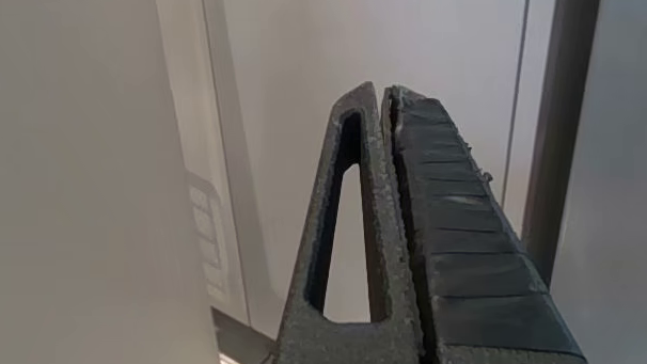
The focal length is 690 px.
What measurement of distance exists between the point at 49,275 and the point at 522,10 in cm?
42.6

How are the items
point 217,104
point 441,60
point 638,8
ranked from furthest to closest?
point 217,104 → point 441,60 → point 638,8

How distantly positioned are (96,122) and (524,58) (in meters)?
0.34

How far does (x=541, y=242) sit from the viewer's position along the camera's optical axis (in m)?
0.54

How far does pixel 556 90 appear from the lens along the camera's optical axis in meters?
0.47

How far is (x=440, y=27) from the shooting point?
0.50 metres

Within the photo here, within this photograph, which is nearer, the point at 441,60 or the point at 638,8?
the point at 638,8

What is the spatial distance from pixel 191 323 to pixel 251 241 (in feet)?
0.37

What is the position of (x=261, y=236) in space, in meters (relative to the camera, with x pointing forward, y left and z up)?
(0.779, 0.070, -0.061)

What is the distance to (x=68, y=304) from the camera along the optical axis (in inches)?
23.54

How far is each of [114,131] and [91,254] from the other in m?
0.11

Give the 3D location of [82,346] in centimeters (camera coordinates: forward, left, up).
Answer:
(63.1, 21.8, -14.8)

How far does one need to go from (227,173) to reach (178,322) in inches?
6.60

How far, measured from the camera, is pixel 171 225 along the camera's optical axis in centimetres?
67.4

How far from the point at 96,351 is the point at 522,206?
0.41 meters

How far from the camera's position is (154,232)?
65.6 centimetres

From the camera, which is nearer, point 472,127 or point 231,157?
point 472,127

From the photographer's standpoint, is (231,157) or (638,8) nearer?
(638,8)

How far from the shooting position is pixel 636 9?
342 mm

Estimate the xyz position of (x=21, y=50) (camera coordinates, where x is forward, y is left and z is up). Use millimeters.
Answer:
(486, 216, 94)

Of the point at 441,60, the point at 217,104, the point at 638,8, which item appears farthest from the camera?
the point at 217,104

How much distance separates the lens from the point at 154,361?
731 mm

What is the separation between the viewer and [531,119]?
1.590 ft
